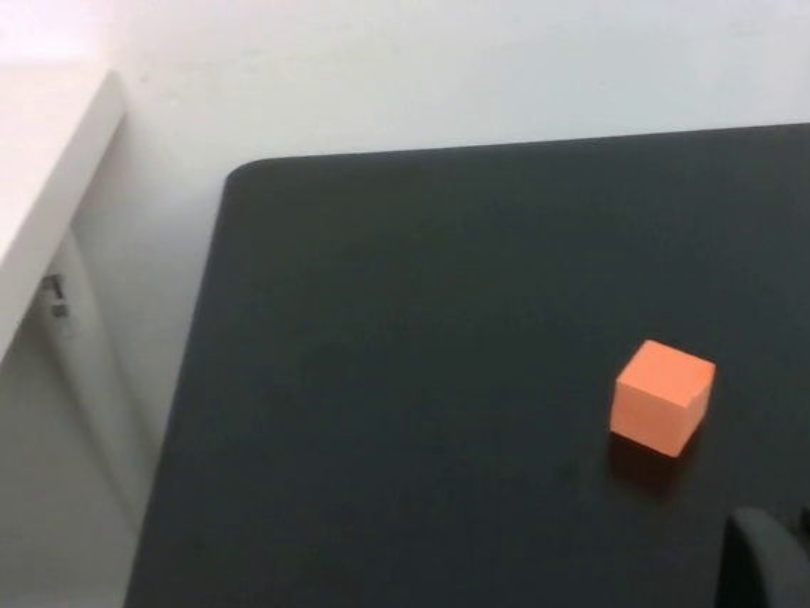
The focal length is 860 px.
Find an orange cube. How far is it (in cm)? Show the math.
Pixel: (665, 397)
Edges: (642, 444), (678, 351)
Apparent size = sqrt((678 - 642)^2 + (444 - 351)^2) = 100 px
Actual size ≈ 5.0 cm
Distance from the camera = focal length * actual size / apparent size = 860 * 5.0 / 100 = 43.0 cm
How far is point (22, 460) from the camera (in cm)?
84.4
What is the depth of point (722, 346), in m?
0.488
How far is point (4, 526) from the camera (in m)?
0.907
